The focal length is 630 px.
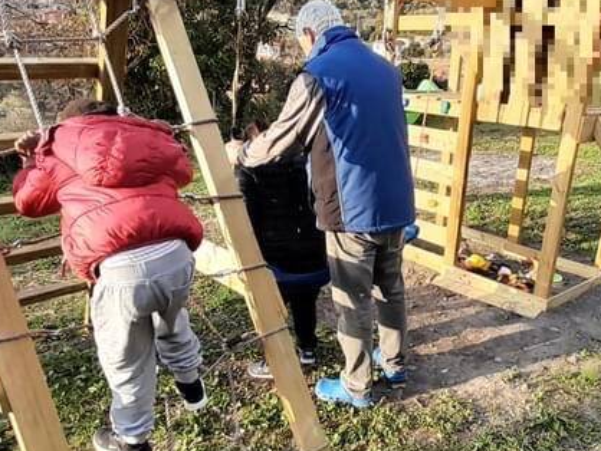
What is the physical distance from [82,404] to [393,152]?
229cm

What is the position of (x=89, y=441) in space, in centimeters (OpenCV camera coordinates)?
(-111, 117, 340)

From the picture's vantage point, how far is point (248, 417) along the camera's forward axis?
11.6ft

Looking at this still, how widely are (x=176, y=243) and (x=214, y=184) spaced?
0.94 ft

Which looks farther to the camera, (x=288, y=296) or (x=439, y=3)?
(x=439, y=3)

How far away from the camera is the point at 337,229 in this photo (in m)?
3.38

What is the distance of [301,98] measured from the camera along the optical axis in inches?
126

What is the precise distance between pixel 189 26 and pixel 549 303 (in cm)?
858

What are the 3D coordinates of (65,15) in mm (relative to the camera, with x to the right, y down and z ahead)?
(-3603, -3244, 10494)

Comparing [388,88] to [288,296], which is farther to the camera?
[288,296]

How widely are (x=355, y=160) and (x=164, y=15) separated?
1100mm

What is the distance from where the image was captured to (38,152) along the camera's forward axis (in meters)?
2.53

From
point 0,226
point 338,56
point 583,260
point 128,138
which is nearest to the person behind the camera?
point 128,138

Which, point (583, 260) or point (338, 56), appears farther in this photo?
point (583, 260)

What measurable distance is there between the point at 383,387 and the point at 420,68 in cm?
1287

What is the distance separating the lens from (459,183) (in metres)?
5.08

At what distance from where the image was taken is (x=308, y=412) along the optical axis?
251cm

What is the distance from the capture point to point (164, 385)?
12.7 ft

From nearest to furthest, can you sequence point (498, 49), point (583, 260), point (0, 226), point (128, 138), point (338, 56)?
point (128, 138) < point (338, 56) < point (498, 49) < point (583, 260) < point (0, 226)

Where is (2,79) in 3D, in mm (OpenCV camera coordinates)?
(-1516, -737, 3470)

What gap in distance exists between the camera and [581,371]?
3.86 metres

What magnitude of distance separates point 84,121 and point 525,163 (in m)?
4.20

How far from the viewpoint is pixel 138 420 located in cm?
278
